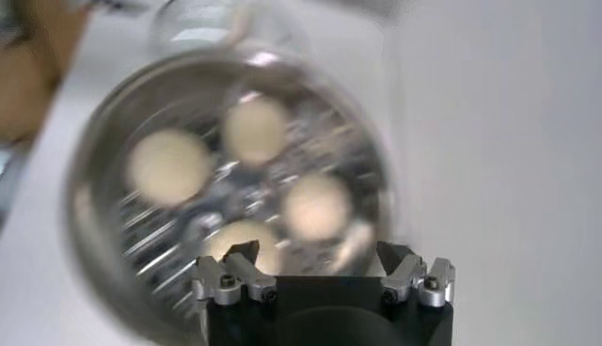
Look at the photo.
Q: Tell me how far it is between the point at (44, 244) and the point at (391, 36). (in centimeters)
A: 73.0 cm
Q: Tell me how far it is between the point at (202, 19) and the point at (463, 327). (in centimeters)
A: 70.6 cm
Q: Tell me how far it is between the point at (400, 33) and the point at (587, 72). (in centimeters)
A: 41.5 cm
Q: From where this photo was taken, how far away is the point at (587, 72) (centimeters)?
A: 67.9 cm
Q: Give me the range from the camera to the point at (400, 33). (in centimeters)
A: 70.8 cm
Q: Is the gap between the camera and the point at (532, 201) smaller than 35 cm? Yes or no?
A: no
